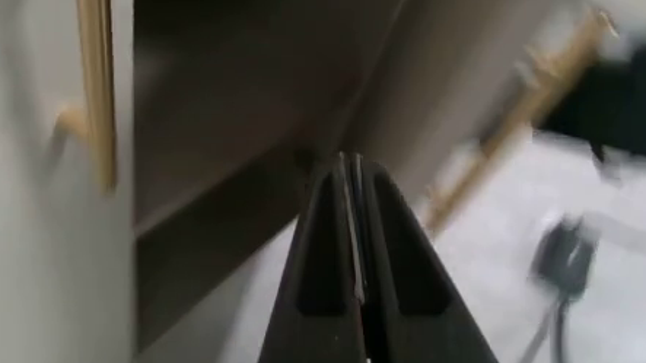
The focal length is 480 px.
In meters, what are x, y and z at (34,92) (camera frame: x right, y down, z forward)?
(-0.128, -0.039, 0.208)

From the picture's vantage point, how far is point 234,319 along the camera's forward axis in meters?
0.80

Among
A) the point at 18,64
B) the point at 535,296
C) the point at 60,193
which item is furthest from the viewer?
the point at 535,296

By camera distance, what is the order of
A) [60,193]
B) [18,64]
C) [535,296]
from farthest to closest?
[535,296]
[60,193]
[18,64]

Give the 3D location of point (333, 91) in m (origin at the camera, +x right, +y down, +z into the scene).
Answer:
(0.012, -0.112, 0.597)

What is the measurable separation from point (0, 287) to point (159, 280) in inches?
13.13

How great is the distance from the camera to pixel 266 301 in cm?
84.7

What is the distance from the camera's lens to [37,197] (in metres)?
0.25

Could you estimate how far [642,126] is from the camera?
221 millimetres

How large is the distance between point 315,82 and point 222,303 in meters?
0.43

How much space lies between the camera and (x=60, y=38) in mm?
204

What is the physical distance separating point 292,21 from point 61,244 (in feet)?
1.35

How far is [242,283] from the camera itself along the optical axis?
85.2cm

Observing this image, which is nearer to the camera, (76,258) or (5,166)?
(5,166)

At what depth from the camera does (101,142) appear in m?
0.22

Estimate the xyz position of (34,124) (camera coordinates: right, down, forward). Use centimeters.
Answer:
(-13.5, -2.7, 21.9)

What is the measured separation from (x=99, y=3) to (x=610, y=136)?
9.22 inches

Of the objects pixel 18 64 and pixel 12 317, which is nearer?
pixel 18 64

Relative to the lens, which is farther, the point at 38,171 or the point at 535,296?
the point at 535,296

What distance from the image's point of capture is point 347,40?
1.936ft

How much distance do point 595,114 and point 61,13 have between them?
0.25m

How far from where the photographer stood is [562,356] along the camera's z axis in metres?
0.99

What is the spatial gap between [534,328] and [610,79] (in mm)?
915
